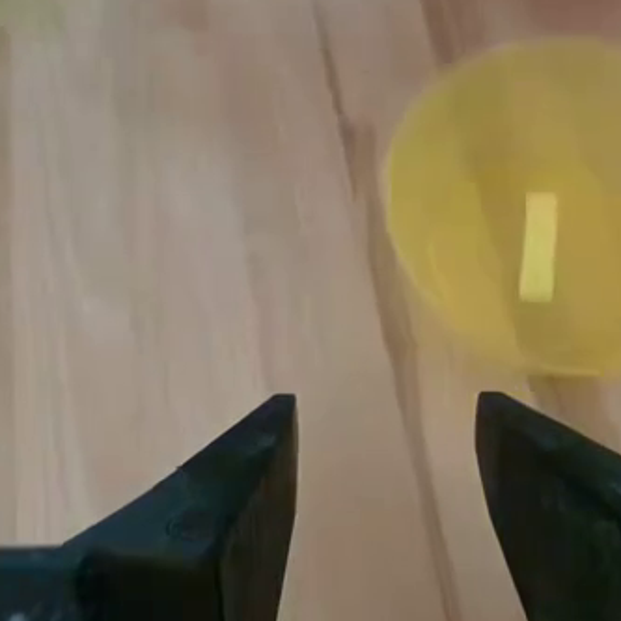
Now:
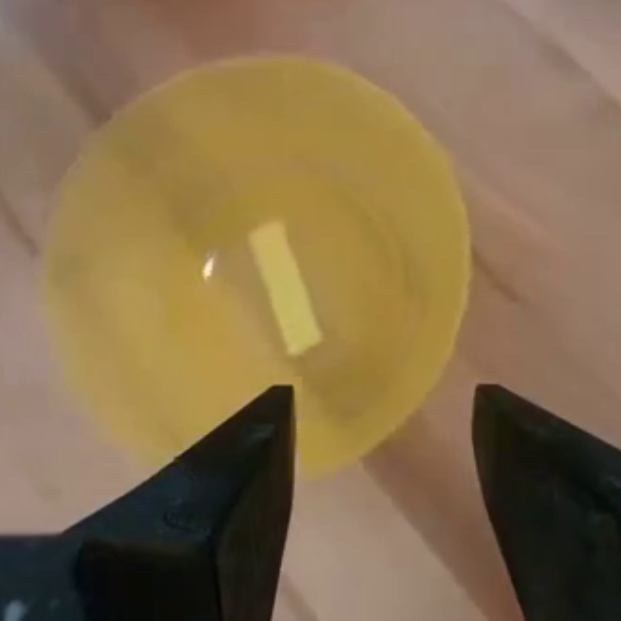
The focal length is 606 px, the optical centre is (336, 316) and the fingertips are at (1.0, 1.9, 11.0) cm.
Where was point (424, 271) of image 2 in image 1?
out of view
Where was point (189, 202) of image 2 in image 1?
[486, 154]
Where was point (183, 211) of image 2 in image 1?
[479, 160]
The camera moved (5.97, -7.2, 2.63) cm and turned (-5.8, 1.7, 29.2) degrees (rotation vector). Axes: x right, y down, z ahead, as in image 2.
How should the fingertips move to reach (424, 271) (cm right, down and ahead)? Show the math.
In image 1: out of view, so can't triangulate
Depth: about 19.0 cm
Right of the camera = (x - centre x) * depth / focal length = (424 - 336) * 19.0 / 606 = 2.8 cm
Down from the camera = (y - centre y) * depth / focal length = (271 - 316) * 19.0 / 606 = -1.4 cm
Offset = (right, down, depth) - fingertips = (2.8, -1.4, 19.0) - (1.0, 1.9, 11.0) = (1.8, -3.3, 8.0) cm
Between the fingers? no
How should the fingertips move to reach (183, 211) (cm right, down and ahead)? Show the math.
In image 1: (479, 160)
Lens distortion: small
Corrected for the turn = (479, 160) rotated by (5.8, -1.7, -29.2) degrees = (353, 48)
Parallax in x = 353 - 183 = 170 px
Pixels from centre = 353 - 336 = 17 px
Depth = (focal length * move right - pixels from centre * move ahead) / parallax = (606 * 5.97 - 17 * 2.63) / 170 = (3617.82 - 44.71) / 170 = 3573.11 / 170 = 21.0 cm
Right of the camera = (x - centre x) * depth / focal length = (183 - 336) * 21.0 / 606 = -5.3 cm
Down from the camera = (y - centre y) * depth / focal length = (211 - 316) * 21.0 / 606 = -3.6 cm
Offset = (right, down, depth) - fingertips = (-5.3, -3.6, 21.0) - (1.0, 1.9, 11.0) = (-6.3, -5.5, 10.0) cm
Between the fingers? no
